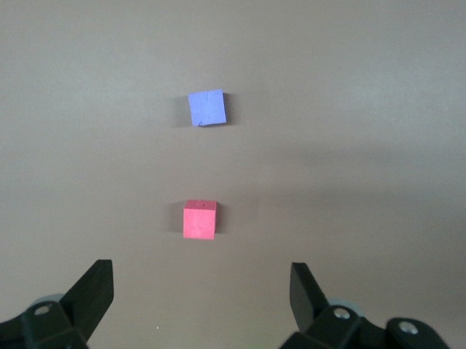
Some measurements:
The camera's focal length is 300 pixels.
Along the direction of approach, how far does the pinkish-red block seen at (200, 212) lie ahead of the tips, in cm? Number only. 40.5
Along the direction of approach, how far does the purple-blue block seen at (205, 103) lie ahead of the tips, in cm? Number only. 38.8
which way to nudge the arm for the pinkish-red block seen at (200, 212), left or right left
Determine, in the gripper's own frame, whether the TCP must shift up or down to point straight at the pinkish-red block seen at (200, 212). down
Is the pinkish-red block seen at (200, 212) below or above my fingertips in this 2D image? above
